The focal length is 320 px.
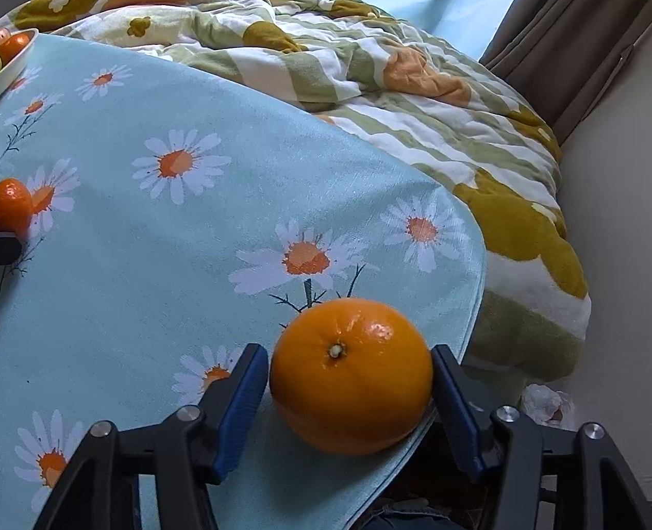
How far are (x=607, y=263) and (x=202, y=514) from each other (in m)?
0.770

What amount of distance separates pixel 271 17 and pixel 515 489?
84.0 cm

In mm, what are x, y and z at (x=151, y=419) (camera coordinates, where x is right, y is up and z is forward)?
(-75, -65, 108)

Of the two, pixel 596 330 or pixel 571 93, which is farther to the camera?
pixel 571 93

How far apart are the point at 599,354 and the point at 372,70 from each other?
2.341 ft

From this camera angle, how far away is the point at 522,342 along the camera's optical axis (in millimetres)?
295

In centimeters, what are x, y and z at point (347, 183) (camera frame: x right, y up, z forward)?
(1.3, 4.9, 18.7)

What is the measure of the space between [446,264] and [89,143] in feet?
0.801

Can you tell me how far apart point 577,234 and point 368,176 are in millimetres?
764

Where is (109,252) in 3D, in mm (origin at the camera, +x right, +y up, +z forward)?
(-111, 7, 134)

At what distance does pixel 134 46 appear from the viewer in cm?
50.2

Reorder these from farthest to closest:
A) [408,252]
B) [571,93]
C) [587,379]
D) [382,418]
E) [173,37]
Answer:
[571,93], [173,37], [587,379], [408,252], [382,418]

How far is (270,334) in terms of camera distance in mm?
138

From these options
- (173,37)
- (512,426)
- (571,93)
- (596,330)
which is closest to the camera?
(512,426)

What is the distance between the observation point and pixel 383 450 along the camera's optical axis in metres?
0.096

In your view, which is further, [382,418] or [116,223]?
[116,223]

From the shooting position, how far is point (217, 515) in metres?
0.095

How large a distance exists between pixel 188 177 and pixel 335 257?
96mm

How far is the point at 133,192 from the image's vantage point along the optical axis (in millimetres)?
152

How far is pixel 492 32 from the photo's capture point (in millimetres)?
893

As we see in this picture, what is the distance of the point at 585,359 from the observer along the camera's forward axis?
435 millimetres

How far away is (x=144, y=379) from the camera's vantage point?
4.51 inches
